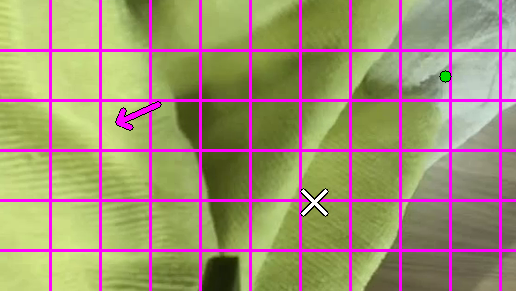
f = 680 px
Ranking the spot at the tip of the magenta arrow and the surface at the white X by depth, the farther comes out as the surface at the white X.
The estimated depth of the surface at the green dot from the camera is 233 mm.
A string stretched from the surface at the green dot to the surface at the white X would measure 69 mm.
